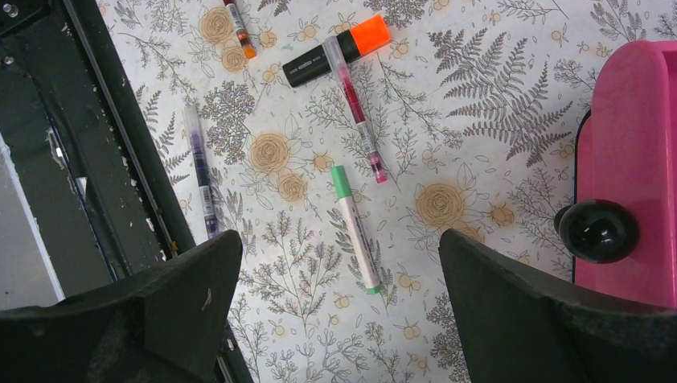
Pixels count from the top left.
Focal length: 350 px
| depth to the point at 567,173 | 30.8 cm. |
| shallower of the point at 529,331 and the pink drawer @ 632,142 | The point at 529,331. |
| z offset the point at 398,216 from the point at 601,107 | 14.8 cm. |
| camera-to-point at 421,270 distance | 32.0 cm. |
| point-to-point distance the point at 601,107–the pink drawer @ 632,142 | 3.3 cm. |
